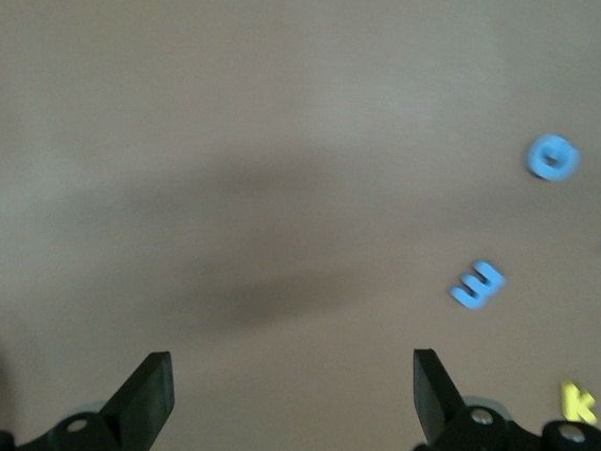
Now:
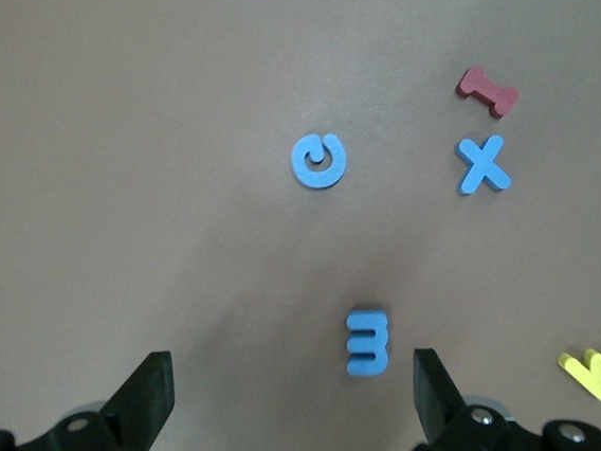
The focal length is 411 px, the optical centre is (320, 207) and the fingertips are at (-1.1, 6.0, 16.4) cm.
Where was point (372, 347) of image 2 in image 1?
[479, 290]
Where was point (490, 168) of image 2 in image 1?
out of view
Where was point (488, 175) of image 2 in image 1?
out of view
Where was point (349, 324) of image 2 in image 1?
[476, 265]
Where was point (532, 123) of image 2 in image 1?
out of view
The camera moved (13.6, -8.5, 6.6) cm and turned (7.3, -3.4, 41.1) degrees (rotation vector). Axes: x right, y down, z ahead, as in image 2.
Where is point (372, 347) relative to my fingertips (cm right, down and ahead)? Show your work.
Match in image 1: (479, 290)
Lens distortion: small
With the camera's turn undone = (479, 290) rotated by (-7.3, 3.4, -41.1) degrees = (543, 204)
Disparity in x = 543 - 372 = 171 px
Pixels from centre = 543 - 320 = 223 px
Depth = (focal length · move right - pixels from centre · move ahead) / disparity = (411 · 13.6 - 223 · 6.6) / 171 = (5589.6 - 1471.8) / 171 = 4117.8 / 171 = 24.1 cm
Right of the camera = (x - centre x) · depth / focal length = (372 - 320) · 24.1 / 411 = 3.0 cm
Down from the camera = (y - centre y) · depth / focal length = (347 - 207) · 24.1 / 411 = 8.2 cm
From the fingertips = (right, down, depth) - fingertips = (3.0, 8.2, 24.1) - (-1.1, 6.0, 16.4) = (4.1, 2.2, 7.7) cm
Between the fingers? no
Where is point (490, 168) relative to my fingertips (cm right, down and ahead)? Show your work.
Match in image 1: out of view, so can't triangulate
Depth by eye ≈ 23.4 cm
Right of the camera = (x - centre x) · depth / focal length = (490 - 320) · 23.4 / 411 = 9.7 cm
Down from the camera = (y - centre y) · depth / focal length = (168 - 207) · 23.4 / 411 = -2.2 cm
From the fingertips = (right, down, depth) - fingertips = (9.7, -2.2, 23.4) - (-1.1, 6.0, 16.4) = (10.8, -8.2, 7.0) cm
Between the fingers? no
